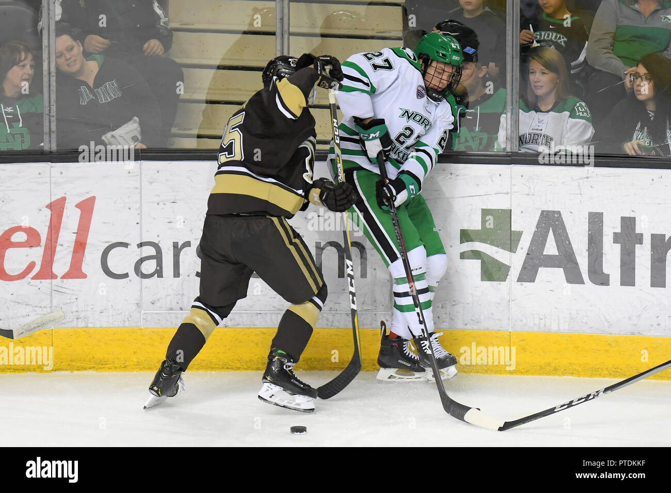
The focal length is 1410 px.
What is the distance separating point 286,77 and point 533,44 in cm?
211

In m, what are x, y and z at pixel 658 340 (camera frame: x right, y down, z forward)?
(1.49, 0.43, 6.51)

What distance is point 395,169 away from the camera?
636 cm

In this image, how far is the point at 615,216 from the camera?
21.6 feet

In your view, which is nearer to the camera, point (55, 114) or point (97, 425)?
point (97, 425)

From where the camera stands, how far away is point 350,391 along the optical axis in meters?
5.98

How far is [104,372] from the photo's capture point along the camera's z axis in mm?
6680

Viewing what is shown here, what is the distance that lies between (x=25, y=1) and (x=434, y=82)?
2113 mm

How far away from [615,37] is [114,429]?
341 centimetres

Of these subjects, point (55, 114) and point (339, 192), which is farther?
point (55, 114)

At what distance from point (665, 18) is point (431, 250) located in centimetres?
172

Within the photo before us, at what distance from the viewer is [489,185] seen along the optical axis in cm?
671

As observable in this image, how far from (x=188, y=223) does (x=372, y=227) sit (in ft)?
3.47

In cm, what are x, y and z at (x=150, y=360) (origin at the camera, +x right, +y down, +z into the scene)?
(-88, 54, 670)

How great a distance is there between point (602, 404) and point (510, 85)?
199 cm

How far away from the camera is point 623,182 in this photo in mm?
6586

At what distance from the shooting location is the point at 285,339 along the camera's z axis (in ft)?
17.3

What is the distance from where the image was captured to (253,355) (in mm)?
6762

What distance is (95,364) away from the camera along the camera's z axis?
6699 mm

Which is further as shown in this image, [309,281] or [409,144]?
[409,144]

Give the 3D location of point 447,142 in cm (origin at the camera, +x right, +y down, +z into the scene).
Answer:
(54, -51, 687)
